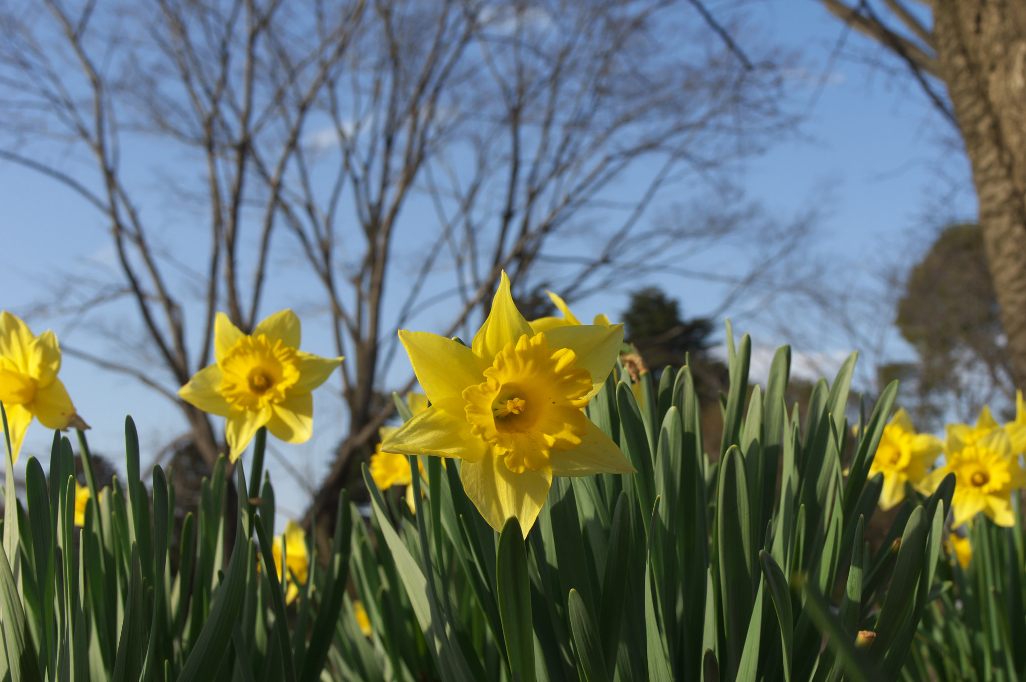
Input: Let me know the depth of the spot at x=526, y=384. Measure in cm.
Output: The distance from the camera to the spot at x=526, y=384 is 32.0 centimetres.
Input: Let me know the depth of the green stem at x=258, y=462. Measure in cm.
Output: The distance from the camera to the green stem at x=258, y=462 is 44.4 centimetres.
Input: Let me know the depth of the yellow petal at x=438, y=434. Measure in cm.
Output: The distance from the camera to the yellow petal at x=438, y=434 is 30.3 centimetres.
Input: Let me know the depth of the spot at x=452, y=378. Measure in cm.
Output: The distance from the camera to the spot at x=452, y=378 is 31.5 centimetres.
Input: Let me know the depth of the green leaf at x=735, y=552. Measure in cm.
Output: The distance from the camera to the green leaf at x=735, y=552 is 33.9 centimetres.
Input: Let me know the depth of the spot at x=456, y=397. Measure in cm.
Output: The distance from the camera to the spot at x=456, y=397 is 31.0 centimetres.
